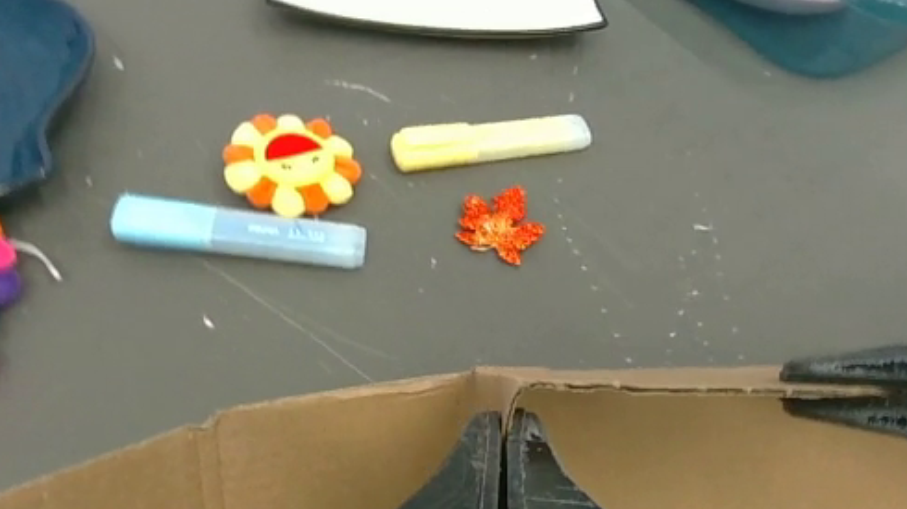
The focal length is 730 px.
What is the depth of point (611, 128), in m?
0.452
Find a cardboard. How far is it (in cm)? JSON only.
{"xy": [739, 489], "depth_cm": 20.1}
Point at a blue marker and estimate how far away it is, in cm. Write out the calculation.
Pixel: (147, 221)
Edges: (111, 217), (365, 246)
Size in the image = sqrt((365 - 111)^2 + (246 - 217)^2) = 256 px
Real size: about 11.7 cm
Distance = focal length * real size / size in the image = 730 * 11.7 / 256 = 33.4 cm
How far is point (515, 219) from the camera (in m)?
0.391
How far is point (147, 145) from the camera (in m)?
0.382
